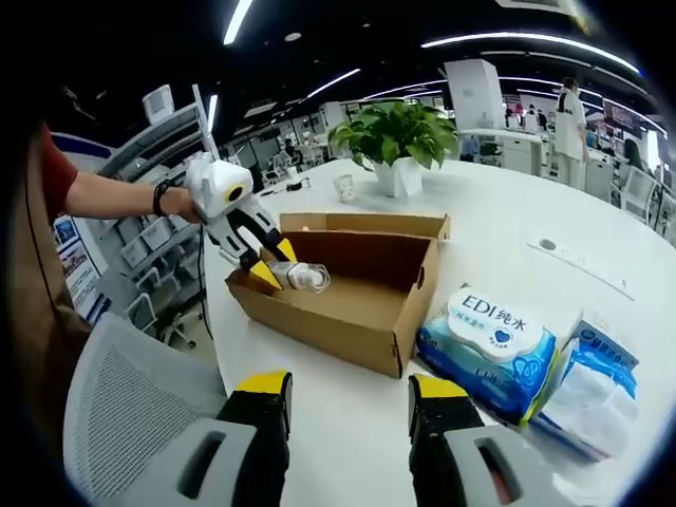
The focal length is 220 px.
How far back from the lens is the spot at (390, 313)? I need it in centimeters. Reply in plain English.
Around 30.5 cm.
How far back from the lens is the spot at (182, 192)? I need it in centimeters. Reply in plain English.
Around 25.0 cm.
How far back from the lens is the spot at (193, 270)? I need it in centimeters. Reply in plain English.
Around 198.1 cm.
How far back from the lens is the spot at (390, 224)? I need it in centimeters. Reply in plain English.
Around 45.4 cm.
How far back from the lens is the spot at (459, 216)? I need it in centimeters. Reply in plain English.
Around 48.5 cm.
